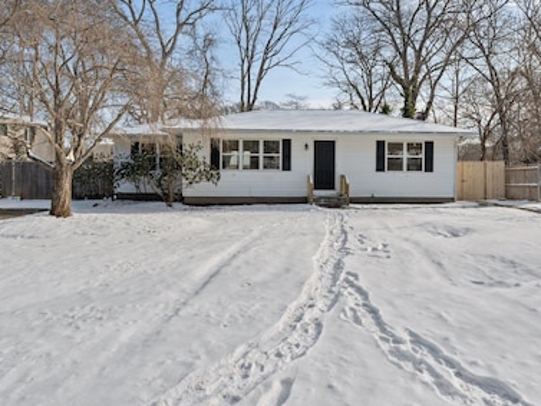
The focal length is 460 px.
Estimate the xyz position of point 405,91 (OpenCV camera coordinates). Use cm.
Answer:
(833, -691, 2760)

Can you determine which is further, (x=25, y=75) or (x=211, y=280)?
(x=25, y=75)

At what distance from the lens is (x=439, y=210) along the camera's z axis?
544 inches

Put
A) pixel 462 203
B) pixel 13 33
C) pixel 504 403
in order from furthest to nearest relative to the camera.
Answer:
pixel 462 203 > pixel 13 33 > pixel 504 403

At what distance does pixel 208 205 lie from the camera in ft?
51.4

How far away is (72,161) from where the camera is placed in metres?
11.5

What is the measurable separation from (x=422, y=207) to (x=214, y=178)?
6.89 meters

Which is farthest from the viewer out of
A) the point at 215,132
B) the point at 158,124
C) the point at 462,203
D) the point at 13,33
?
the point at 462,203

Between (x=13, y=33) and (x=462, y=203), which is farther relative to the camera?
(x=462, y=203)

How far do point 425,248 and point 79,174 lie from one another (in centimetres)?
1419

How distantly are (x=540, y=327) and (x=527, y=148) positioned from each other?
740 inches

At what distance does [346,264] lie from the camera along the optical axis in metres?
6.63

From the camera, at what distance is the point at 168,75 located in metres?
10.7

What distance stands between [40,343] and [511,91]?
89.2ft

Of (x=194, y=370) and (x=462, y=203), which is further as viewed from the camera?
(x=462, y=203)

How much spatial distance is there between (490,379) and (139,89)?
912 cm

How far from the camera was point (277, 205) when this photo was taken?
15284 mm

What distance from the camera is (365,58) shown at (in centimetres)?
3033

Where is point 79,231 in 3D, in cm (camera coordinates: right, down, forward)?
(-387, 57, 977)

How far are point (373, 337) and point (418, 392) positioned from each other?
95 cm

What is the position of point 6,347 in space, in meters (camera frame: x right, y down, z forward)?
(-2.05, 1.12, 3.81)

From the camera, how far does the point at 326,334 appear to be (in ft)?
12.9

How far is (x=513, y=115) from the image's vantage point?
80.7 feet
